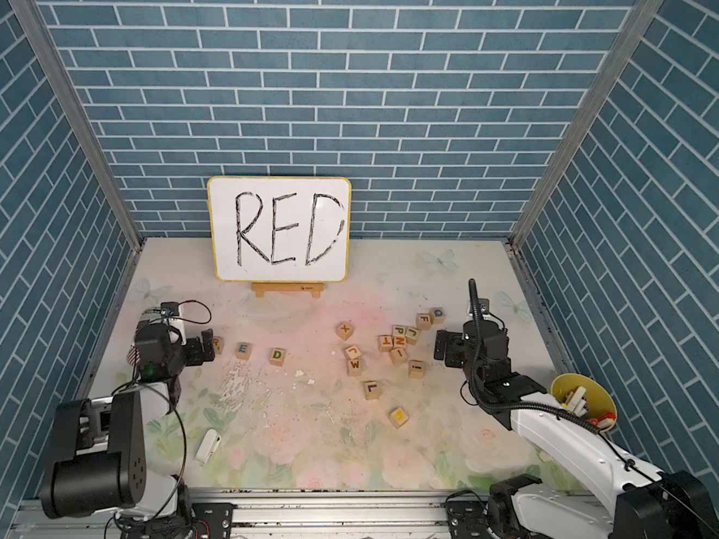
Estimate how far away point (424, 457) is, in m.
0.836
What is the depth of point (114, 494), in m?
0.434
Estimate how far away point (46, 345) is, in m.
0.853
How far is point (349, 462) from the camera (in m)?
0.827
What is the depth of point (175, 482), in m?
0.654
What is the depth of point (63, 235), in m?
0.909
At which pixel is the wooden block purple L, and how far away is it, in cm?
(372, 389), 90.1 cm
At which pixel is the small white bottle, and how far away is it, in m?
(211, 438), 0.818 m
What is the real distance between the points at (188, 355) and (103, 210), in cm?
52.9
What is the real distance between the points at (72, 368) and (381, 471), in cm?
74.8
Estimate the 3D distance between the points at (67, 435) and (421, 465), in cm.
66.2
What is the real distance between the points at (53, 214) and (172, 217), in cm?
36.4
